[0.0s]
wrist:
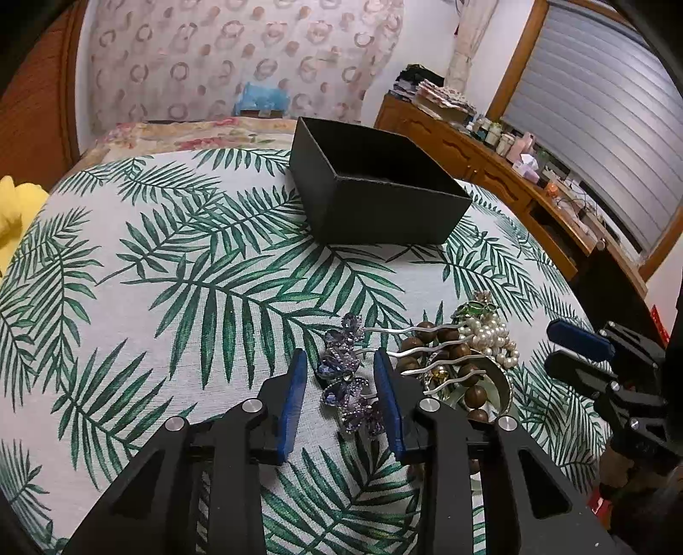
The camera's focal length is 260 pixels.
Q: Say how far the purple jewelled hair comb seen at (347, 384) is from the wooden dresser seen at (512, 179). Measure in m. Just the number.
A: 1.37
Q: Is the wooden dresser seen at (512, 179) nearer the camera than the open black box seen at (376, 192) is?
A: No.
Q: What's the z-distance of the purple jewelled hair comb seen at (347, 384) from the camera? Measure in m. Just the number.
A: 0.12
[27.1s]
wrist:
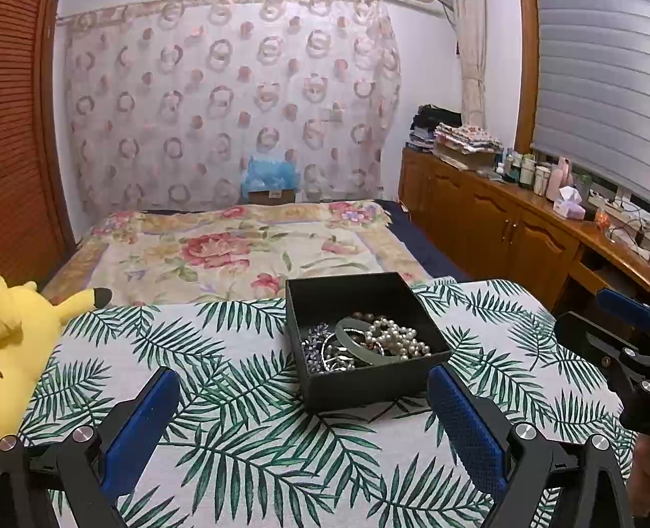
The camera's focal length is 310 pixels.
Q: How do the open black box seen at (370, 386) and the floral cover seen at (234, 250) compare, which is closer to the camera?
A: open black box
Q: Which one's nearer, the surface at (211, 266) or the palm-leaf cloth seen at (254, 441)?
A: palm-leaf cloth seen at (254, 441)
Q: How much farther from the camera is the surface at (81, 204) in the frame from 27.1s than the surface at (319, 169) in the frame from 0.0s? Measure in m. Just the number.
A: 1.52
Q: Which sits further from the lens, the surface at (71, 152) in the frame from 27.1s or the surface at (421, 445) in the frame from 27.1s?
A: surface at (71, 152) in the frame from 27.1s
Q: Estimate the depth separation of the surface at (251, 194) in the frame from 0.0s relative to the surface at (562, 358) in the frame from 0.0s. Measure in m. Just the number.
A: 0.10
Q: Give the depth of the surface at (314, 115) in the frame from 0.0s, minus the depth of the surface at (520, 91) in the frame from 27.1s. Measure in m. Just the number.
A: 0.28
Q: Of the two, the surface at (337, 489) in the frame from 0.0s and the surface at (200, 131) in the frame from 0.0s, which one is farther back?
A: surface at (200, 131) in the frame from 0.0s
